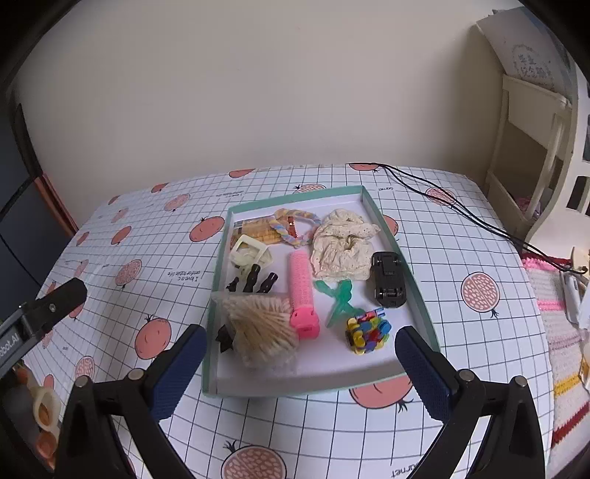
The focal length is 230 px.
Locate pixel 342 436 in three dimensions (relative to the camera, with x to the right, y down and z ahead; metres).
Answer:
(0.040, 0.165, 0.161)

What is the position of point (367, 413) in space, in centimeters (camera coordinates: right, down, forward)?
(6.5, 14.6, 17.3)

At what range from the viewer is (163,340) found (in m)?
0.251

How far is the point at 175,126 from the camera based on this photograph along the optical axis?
49.9 cm

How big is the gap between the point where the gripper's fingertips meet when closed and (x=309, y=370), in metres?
0.110

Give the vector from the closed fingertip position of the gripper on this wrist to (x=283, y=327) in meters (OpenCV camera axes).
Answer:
(-0.017, 0.030, 0.089)

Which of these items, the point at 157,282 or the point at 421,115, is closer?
the point at 157,282

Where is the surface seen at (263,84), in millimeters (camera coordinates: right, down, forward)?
(-83, -405, 405)

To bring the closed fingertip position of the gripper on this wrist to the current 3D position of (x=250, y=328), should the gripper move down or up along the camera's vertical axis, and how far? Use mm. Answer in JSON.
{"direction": "down", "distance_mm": 29}

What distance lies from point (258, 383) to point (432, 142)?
1.938 feet

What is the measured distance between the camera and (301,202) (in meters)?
0.374

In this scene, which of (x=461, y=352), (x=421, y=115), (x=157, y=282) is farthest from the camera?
(x=421, y=115)

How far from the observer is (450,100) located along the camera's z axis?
332 mm

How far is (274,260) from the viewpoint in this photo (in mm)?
313

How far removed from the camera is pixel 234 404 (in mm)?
194

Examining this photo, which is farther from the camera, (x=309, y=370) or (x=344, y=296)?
(x=344, y=296)

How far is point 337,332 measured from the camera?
233 mm

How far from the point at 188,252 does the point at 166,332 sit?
0.149 m

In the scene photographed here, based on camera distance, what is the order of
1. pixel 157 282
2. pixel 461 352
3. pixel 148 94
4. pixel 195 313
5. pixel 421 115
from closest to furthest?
pixel 461 352 < pixel 195 313 < pixel 157 282 < pixel 421 115 < pixel 148 94

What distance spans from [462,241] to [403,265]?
14.5cm

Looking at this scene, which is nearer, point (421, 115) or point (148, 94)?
point (421, 115)

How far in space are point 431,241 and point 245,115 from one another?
0.498 meters

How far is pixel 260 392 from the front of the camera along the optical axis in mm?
199

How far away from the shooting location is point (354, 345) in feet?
0.647

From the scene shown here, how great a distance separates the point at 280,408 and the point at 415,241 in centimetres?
28.2

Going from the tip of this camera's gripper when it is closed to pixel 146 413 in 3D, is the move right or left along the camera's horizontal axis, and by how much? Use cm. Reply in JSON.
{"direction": "left", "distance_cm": 4.6}

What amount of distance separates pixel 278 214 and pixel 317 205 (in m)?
0.084
